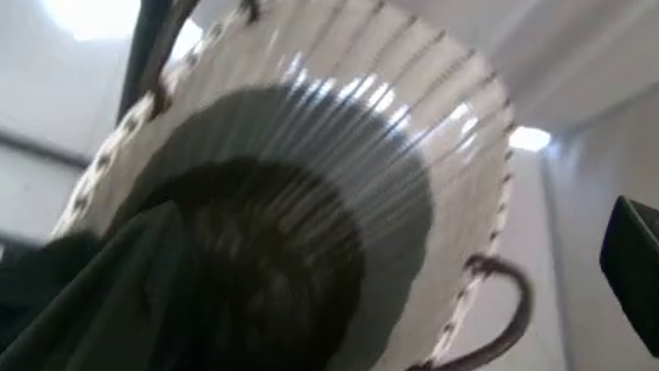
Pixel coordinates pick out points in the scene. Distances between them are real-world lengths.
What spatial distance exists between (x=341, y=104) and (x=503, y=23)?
21.11 inches

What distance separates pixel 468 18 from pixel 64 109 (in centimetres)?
71.9

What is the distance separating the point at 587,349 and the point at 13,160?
3.471 ft

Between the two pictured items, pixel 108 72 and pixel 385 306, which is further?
pixel 108 72

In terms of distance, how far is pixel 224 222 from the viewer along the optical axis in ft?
2.729

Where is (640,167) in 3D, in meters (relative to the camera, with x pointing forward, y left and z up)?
(1.112, -0.621, 0.035)

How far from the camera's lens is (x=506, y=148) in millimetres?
598

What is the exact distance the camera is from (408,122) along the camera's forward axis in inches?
26.48

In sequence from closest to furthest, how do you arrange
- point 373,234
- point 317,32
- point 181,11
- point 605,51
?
point 181,11 < point 317,32 < point 373,234 < point 605,51

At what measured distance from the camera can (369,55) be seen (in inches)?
24.11

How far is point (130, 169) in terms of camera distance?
0.501m

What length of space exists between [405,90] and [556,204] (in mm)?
760

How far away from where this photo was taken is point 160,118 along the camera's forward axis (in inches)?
20.01

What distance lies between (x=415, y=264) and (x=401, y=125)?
16.6 cm

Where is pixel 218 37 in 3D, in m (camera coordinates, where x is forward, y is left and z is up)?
(0.521, 0.098, 0.130)

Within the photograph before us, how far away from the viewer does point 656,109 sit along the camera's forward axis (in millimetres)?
1116

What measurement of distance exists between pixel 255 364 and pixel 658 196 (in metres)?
0.820

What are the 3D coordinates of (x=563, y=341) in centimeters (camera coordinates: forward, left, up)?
(111.8, -47.7, -31.9)

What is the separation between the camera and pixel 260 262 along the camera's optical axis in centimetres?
86.5

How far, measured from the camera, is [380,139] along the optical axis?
716 millimetres

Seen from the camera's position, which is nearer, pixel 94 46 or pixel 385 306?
pixel 385 306

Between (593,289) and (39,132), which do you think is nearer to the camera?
(39,132)

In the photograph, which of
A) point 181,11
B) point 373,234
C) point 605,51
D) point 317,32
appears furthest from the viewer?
point 605,51
